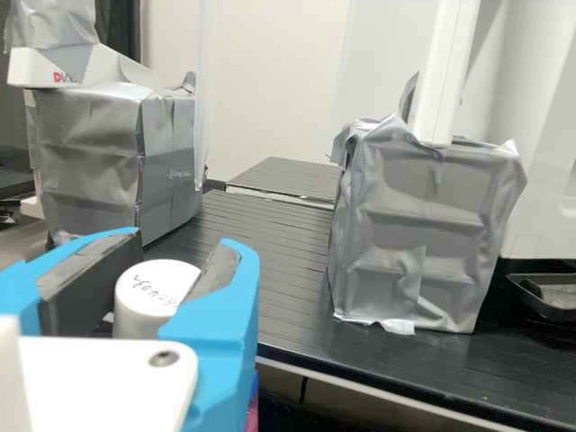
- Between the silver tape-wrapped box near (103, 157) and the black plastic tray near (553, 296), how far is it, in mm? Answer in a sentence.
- The distance is about 314 mm.
